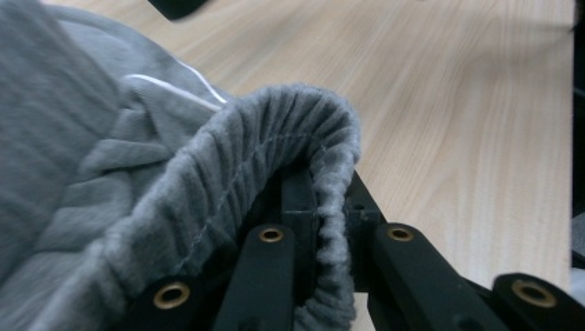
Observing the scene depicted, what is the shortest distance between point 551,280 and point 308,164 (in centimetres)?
13.2

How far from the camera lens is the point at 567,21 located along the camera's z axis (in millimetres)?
280

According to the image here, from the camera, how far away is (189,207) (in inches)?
3.16

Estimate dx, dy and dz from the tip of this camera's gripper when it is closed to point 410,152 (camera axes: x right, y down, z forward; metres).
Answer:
(0.057, -0.015, 0.056)

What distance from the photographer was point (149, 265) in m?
0.069

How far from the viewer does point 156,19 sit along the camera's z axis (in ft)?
0.658

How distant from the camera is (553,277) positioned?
0.140 m

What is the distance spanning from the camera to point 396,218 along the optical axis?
5.74 inches

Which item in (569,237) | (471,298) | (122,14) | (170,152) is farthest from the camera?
(122,14)

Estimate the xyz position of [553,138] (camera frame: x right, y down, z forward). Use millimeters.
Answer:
(169, -18, 193)

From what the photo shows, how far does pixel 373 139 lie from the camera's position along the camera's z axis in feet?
0.558

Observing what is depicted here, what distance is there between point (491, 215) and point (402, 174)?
1.97 inches

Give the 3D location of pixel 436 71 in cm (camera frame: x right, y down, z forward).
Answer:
(10.3, -6.8, 21.2)

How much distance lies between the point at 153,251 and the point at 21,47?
0.262 ft

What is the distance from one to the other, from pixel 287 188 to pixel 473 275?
0.105 meters

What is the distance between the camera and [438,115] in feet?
0.619

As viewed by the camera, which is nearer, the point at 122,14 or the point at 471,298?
the point at 471,298

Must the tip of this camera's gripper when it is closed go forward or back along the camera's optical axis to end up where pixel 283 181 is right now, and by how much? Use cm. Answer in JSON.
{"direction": "back", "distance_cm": 2.0}

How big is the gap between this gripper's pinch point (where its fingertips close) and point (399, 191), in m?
0.062

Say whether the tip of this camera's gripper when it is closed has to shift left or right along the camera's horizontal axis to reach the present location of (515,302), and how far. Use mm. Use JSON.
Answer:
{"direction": "right", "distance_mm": 31}

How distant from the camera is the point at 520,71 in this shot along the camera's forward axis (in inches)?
8.97

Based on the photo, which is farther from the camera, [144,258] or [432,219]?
[432,219]

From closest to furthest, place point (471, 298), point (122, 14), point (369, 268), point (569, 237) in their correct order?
point (471, 298)
point (369, 268)
point (569, 237)
point (122, 14)

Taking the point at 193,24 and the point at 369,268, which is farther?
the point at 193,24

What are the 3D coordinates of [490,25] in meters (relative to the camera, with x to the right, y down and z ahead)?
(0.172, -0.122, 0.258)

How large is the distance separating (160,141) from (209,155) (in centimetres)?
6.4
